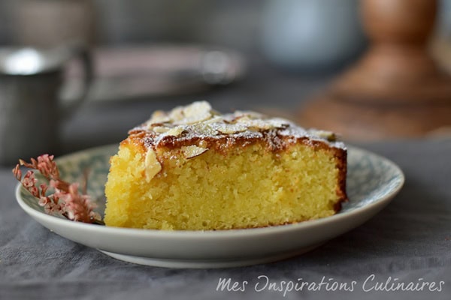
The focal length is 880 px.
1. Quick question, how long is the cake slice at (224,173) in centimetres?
10.4
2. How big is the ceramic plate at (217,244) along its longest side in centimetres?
14.3
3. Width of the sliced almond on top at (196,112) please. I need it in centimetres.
0.9
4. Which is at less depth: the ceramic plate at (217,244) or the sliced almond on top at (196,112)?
ceramic plate
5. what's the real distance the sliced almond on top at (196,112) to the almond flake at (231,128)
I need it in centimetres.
3.7
